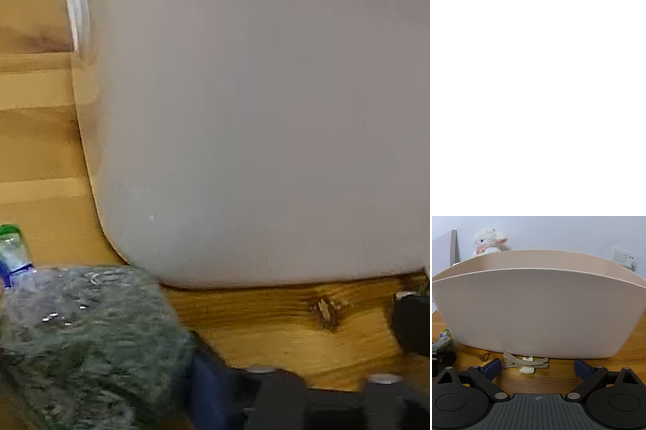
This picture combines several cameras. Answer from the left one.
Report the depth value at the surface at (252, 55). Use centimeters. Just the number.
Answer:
11.3
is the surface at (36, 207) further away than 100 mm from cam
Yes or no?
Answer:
Yes
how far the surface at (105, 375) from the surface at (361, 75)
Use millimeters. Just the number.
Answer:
91
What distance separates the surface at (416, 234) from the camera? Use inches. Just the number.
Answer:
7.1
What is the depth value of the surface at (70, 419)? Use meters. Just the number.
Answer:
0.128
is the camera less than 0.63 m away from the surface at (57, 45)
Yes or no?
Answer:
Yes
